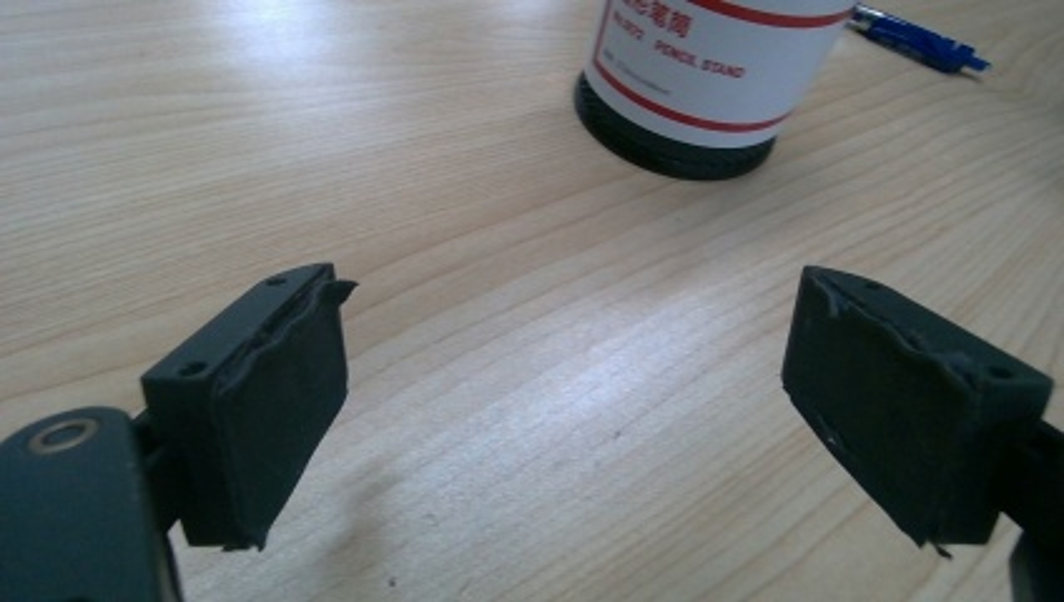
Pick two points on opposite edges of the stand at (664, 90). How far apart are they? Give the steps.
True size ≈ 8.2 cm
Endpoints: (575, 90), (804, 90)
Apparent size = 804 - 575 = 229 px
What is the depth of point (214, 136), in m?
0.18
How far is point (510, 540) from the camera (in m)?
0.12
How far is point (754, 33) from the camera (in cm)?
16.1
